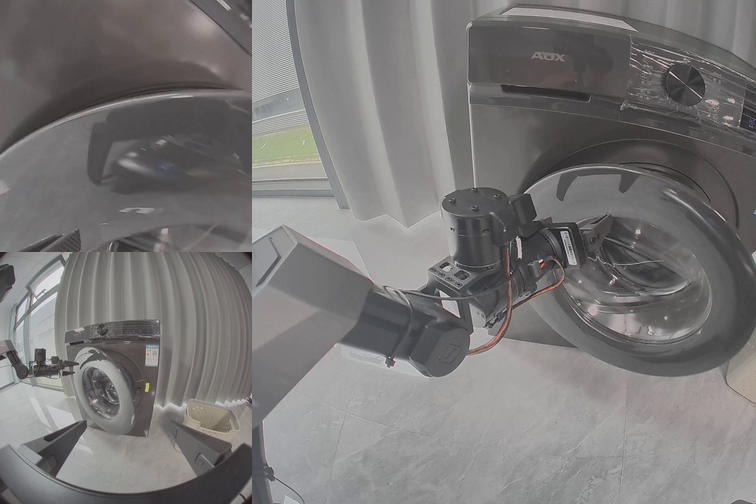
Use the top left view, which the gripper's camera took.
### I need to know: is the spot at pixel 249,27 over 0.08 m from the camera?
yes

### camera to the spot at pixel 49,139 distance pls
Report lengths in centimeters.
Roughly 12.4 cm from the viewpoint.

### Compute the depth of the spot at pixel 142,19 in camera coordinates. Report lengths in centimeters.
Roughly 13.2 cm from the viewpoint.

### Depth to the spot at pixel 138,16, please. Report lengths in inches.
5.2 in, roughly.

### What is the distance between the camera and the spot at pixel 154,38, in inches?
I'd estimate 5.5 in.

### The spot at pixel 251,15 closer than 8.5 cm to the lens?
no

